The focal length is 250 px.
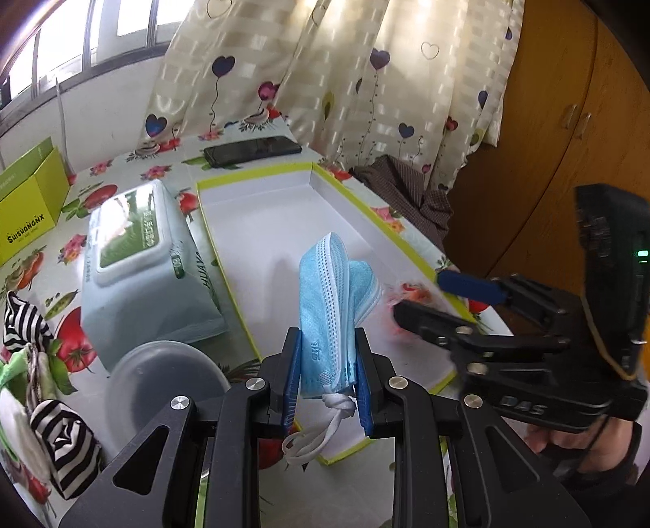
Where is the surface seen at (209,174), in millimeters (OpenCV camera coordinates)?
(-168, -146, 321)

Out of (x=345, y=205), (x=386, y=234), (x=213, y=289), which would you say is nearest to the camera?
(x=213, y=289)

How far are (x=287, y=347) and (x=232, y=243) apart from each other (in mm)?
159

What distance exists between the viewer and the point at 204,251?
0.220 metres

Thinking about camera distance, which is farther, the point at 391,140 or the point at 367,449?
the point at 391,140

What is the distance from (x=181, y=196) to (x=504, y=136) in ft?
2.987

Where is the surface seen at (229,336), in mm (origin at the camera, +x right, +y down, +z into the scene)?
(-69, 47, 171)

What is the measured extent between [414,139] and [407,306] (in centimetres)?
67.6

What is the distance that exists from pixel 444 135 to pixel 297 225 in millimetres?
678

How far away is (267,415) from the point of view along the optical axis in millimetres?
69

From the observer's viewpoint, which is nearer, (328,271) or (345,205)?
(328,271)

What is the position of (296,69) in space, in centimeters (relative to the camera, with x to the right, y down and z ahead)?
(-5.4, -40.7, 37.6)

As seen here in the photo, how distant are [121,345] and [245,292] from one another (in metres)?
0.109

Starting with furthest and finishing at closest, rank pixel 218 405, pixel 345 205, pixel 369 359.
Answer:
pixel 345 205, pixel 369 359, pixel 218 405

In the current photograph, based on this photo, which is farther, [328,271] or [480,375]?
[328,271]

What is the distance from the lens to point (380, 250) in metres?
0.248

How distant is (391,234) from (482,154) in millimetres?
750

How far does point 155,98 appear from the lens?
11.69 inches

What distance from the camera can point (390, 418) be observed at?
0.067 metres

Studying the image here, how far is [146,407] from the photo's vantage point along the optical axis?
0.265 feet

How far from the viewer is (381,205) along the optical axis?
1.021 ft

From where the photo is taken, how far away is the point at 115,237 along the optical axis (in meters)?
0.128

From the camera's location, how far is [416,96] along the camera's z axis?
1.697 feet
